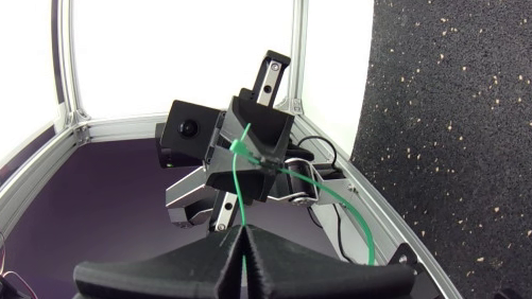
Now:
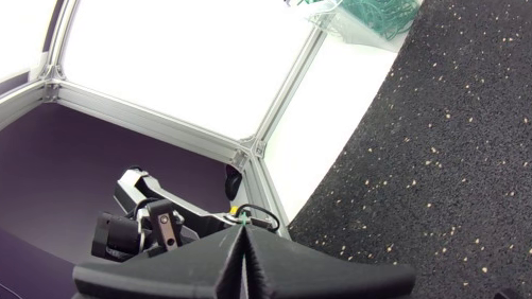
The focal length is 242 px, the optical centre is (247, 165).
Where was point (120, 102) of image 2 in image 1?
[150, 116]
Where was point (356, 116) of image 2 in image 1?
[367, 30]
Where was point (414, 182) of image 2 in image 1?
[443, 56]
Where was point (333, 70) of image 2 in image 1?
[330, 4]
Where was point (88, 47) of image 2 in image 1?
[100, 81]
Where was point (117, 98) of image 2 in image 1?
[146, 114]
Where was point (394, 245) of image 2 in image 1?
[454, 121]
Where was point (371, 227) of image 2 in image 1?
[426, 117]
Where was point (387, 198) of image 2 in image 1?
[427, 83]
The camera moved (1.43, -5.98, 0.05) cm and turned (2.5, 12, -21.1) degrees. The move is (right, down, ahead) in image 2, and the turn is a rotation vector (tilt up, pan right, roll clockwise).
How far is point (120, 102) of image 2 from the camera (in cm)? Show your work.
Match in image 1: (150, 116)
Lens distortion: too large to triangulate
Estimated depth ≈ 64.7 cm
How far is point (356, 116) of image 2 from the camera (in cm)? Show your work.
Match in image 1: (367, 30)
Lens distortion: too large to triangulate
Estimated depth ≈ 41.8 cm
